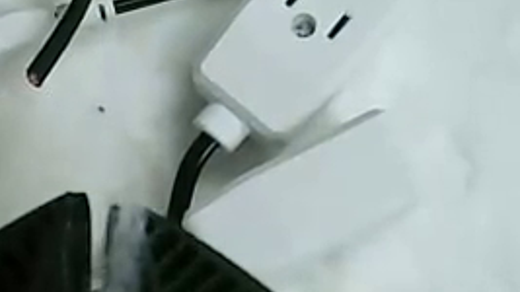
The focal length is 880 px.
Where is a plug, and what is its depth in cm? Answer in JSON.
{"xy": [302, 30], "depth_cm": 20.5}
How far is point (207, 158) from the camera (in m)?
0.21
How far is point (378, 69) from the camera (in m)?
0.22
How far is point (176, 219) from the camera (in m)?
0.20
